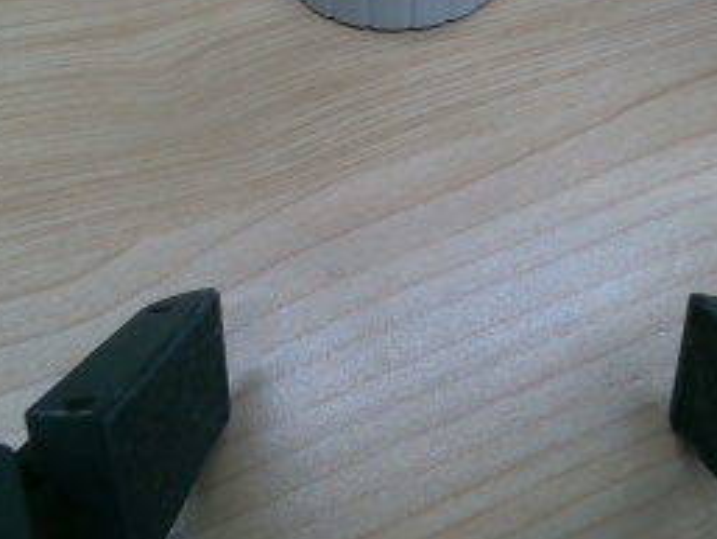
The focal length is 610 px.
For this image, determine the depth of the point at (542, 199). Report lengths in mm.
166 millimeters
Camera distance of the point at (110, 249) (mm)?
159 millimeters
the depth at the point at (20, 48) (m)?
0.20 meters
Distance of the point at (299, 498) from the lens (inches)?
5 inches
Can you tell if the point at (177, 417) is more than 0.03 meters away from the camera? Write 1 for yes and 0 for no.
1
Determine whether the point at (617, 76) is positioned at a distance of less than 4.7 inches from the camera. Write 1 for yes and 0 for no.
0
